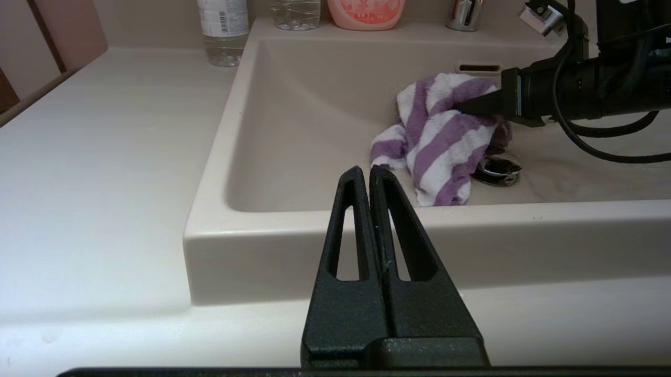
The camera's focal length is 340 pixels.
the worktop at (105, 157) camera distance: 29.7cm.
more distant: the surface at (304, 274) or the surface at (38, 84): The surface at (38, 84).
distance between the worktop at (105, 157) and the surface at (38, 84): 36.3cm.
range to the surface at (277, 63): 41.8cm.
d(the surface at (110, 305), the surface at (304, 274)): 11.2cm.
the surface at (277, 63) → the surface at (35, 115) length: 25.6cm.
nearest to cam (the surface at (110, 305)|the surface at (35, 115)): The surface at (110, 305).
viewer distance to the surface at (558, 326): 18.5cm.
